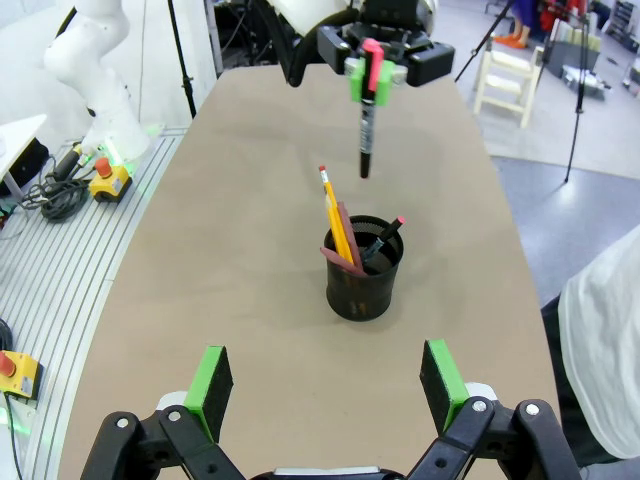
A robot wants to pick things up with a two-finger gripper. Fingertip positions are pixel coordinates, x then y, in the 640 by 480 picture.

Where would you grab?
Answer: [[315, 271], [359, 228]]

